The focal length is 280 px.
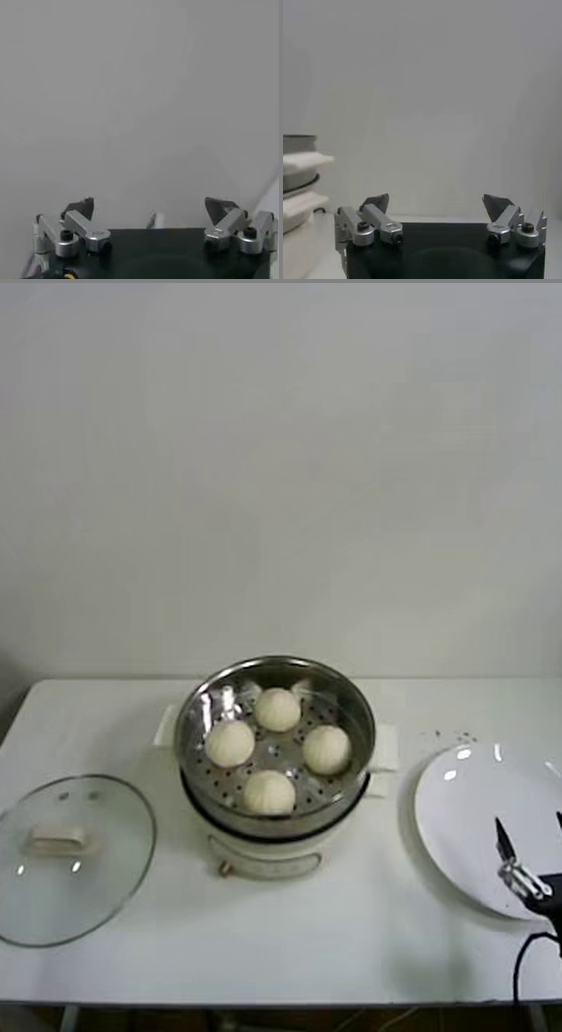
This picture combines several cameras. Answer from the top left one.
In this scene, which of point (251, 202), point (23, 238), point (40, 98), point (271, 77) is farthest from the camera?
point (23, 238)

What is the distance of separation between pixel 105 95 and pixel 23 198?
41.0 cm

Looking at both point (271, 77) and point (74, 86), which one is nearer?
point (271, 77)

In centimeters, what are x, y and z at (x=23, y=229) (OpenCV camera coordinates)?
(-35.9, 28.0, 84.9)

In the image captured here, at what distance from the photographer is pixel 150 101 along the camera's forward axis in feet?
2.268

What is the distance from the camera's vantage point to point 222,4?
0.602m

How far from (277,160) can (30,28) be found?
694 mm

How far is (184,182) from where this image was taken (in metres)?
0.718

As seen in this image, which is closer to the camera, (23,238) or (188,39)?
(188,39)

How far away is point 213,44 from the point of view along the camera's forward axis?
626 millimetres

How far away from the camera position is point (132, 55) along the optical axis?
0.670 metres

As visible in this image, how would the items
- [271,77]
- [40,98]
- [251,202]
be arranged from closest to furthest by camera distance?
1. [271,77]
2. [251,202]
3. [40,98]

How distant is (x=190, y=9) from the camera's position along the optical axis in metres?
0.616

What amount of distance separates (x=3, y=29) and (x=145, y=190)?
568mm

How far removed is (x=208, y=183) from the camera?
2.306ft

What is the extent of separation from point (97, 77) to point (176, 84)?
0.201 m

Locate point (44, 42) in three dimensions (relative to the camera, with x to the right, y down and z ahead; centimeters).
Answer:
(-24.5, -25.1, 70.8)

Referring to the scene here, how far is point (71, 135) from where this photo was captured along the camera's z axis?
0.758 meters

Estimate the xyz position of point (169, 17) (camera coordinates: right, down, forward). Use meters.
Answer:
(0.068, -0.279, 0.629)

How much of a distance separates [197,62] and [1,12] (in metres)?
0.521

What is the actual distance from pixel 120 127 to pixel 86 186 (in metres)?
0.203

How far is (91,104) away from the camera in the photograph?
0.725 metres

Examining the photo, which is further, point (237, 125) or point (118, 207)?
point (118, 207)
